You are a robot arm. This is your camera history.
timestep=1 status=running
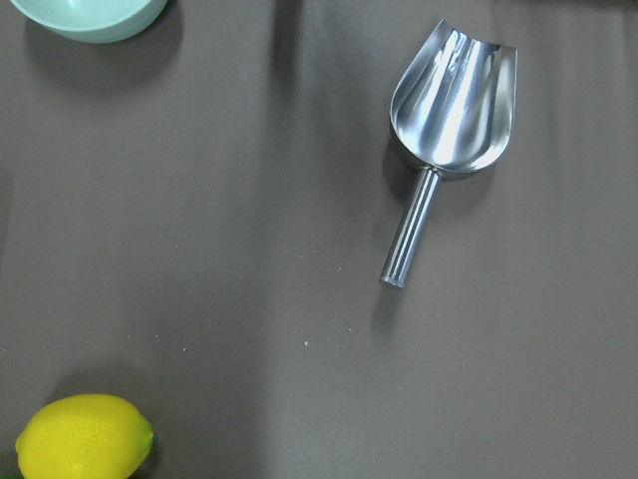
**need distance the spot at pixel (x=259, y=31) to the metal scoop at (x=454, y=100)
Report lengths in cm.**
17.8

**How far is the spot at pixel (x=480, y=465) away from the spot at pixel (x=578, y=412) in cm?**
9.1

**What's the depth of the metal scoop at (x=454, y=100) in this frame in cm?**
37.6

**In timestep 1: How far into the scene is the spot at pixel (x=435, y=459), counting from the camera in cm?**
36.1

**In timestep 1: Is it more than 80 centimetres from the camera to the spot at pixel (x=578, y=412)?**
No

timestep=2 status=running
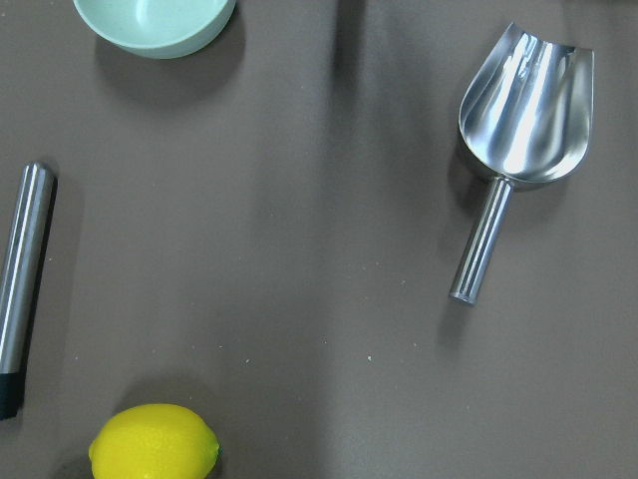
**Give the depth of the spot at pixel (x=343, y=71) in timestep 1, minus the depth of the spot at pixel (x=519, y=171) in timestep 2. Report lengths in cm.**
5.2

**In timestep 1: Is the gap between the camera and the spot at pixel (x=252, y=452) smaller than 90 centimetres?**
Yes

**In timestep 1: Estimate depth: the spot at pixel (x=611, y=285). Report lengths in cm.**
38.2

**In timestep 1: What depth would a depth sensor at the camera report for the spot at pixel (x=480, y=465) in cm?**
36.2

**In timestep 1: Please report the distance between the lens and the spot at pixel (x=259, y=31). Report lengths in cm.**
40.2

